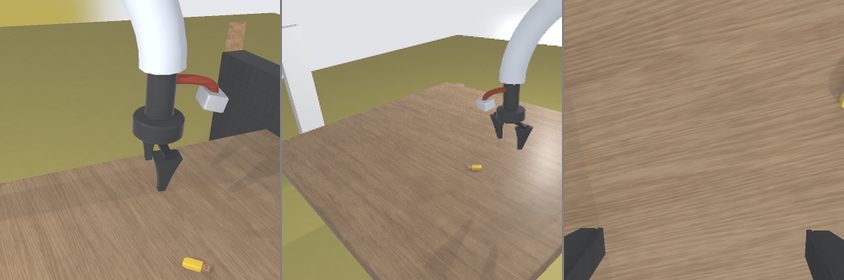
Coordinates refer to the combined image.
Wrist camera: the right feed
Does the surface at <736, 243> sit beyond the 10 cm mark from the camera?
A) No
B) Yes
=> B)
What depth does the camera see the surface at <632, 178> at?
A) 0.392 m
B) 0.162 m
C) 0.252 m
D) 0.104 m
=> C)
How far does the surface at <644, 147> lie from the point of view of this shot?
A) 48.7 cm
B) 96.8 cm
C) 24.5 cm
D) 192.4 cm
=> C)
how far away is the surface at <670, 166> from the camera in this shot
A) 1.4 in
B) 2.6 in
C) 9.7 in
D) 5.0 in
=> C)
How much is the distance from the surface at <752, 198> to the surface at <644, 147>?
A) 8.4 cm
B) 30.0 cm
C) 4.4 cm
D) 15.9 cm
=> A)
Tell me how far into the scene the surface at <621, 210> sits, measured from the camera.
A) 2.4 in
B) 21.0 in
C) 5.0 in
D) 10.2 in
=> D)
